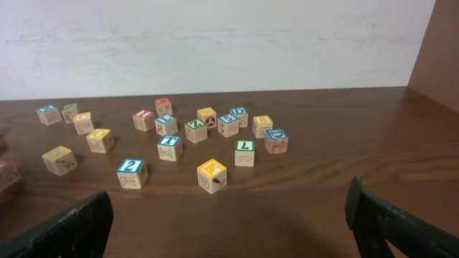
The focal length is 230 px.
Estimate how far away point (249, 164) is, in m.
0.36
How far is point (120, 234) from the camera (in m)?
0.27
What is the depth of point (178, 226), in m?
0.28
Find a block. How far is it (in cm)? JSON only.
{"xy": [212, 169], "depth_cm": 31.3}
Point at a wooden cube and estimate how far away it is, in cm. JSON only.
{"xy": [59, 160], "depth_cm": 34.1}
